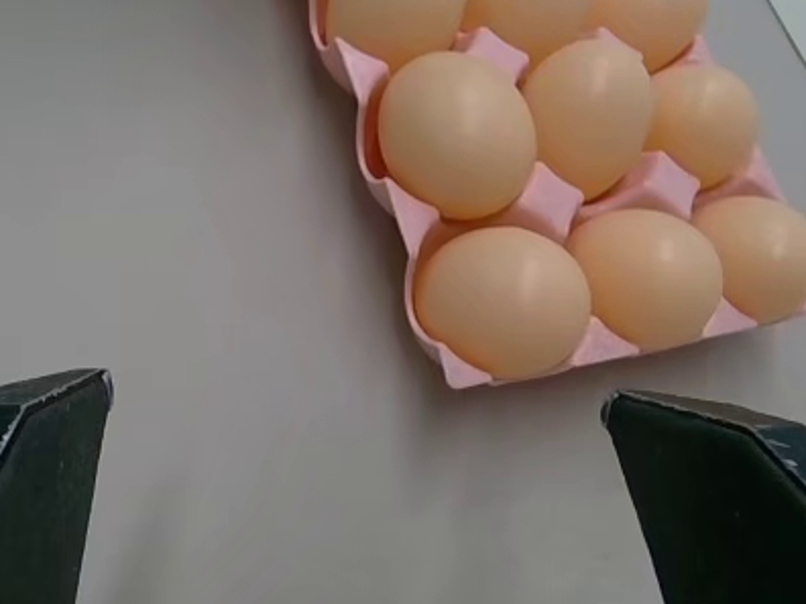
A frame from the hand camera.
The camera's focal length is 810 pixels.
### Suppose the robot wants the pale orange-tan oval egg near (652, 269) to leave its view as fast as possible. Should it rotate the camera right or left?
left

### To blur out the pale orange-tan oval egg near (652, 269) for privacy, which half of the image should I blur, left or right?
right

